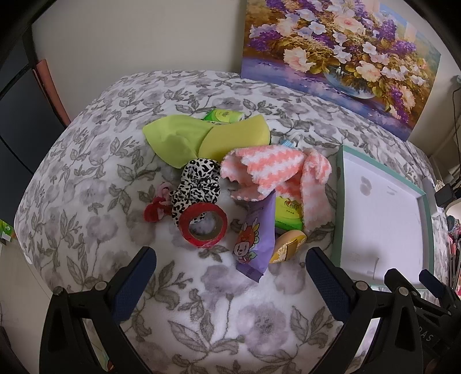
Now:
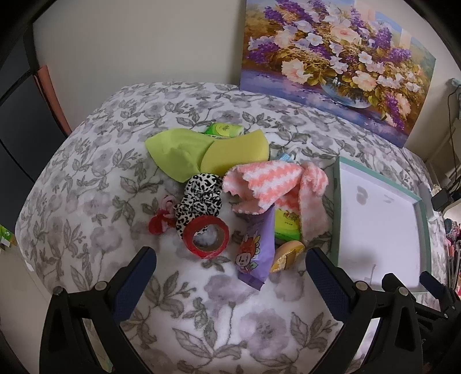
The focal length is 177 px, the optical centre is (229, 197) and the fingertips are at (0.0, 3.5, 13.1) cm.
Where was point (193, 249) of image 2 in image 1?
[189, 237]
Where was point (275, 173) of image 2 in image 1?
[276, 158]
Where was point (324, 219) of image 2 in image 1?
[327, 209]
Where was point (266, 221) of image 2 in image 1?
[266, 208]
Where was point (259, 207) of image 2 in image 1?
[258, 193]
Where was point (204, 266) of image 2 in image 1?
[201, 255]
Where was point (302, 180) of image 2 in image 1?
[305, 166]
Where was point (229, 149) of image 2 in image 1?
[228, 134]
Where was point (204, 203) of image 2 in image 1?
[202, 190]
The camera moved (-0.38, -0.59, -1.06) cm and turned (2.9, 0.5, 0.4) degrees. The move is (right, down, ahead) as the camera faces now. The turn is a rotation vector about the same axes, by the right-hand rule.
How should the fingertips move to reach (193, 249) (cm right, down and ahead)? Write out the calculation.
In image 1: (189, 237)
Lens distortion: small
Without the rotation = (189, 237) rotated by (-2.9, -0.5, -0.4) degrees = (187, 247)
Disparity in x = 187 − 193 = -6 px, too small to triangulate
Depth ≈ 19.8 cm
Right of the camera ≈ -4.3 cm
Down from the camera ≈ 6.0 cm
From the fingertips = (right, down, depth) − fingertips = (-4.3, 6.0, 19.8) − (0.0, 3.5, 13.1) = (-4.3, 2.5, 6.7) cm
Between the fingers? no
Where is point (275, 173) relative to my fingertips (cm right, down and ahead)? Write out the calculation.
In image 1: (276, 158)
Lens distortion: small
Without the rotation = (276, 158) rotated by (-2.9, -0.5, -0.4) degrees = (274, 167)
Disparity in y = 167 − 173 = -6 px, too small to triangulate
Depth ≈ 18.9 cm
Right of the camera = (x − centre x) × depth / focal length = (275 − 229) × 18.9 / 177 = 4.9 cm
Down from the camera = (y − centre y) × depth / focal length = (173 − 197) × 18.9 / 177 = -2.6 cm
From the fingertips = (right, down, depth) − fingertips = (4.9, -2.6, 18.9) − (0.0, 3.5, 13.1) = (4.9, -6.1, 5.8) cm
Between the fingers? no
